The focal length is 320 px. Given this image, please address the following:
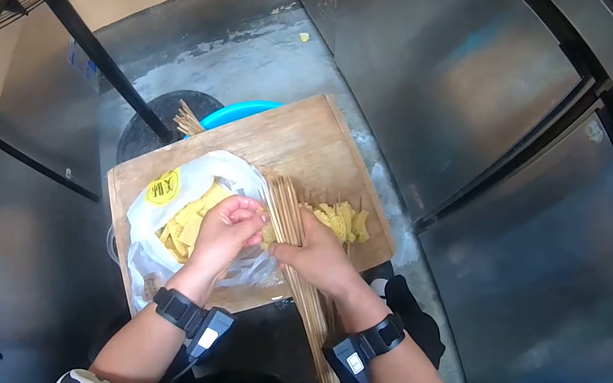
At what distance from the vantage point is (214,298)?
1.669ft

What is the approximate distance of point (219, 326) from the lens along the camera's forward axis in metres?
0.329

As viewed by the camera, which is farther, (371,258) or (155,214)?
(371,258)

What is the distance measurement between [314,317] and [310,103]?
0.400m

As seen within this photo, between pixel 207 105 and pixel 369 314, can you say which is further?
pixel 207 105

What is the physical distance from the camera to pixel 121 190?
1.800 feet

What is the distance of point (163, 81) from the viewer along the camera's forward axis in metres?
1.061

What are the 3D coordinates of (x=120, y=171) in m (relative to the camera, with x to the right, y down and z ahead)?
(-0.372, -0.032, 0.553)

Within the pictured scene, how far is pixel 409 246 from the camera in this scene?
0.894 metres

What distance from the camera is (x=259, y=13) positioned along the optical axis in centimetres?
108.0

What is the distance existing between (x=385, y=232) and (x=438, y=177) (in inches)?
6.31

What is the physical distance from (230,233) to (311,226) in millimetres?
98

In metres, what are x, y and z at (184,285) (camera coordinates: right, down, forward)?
(-0.134, 0.110, 0.326)

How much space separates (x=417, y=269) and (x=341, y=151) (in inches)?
20.17

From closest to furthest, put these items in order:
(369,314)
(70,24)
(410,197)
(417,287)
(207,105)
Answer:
(369,314) < (70,24) < (410,197) < (417,287) < (207,105)

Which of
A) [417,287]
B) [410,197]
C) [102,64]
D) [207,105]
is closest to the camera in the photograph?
[102,64]

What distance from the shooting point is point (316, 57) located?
3.574ft

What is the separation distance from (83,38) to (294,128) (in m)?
0.465

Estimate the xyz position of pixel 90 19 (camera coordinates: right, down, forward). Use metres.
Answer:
(-0.688, -0.544, 0.721)

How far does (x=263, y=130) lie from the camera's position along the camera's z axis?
1.895ft

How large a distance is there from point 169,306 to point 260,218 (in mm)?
162

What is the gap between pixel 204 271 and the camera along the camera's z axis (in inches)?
13.37
